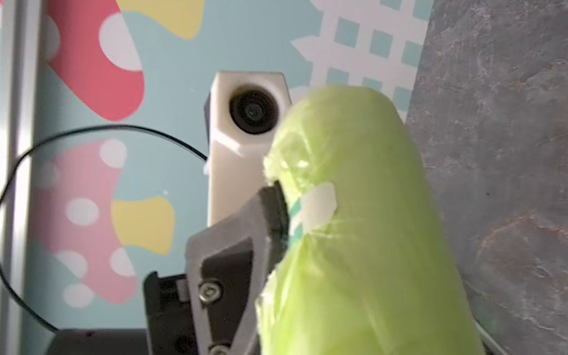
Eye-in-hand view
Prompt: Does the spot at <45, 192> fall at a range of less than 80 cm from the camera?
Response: yes

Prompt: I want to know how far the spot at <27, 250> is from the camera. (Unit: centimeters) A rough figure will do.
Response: about 62 cm

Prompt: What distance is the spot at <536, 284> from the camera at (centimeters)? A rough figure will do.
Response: about 33 cm

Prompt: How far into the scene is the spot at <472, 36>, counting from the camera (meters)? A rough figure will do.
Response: about 0.47 m

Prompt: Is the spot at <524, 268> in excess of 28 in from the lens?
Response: no

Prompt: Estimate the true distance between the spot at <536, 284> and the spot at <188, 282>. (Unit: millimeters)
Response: about 274 mm

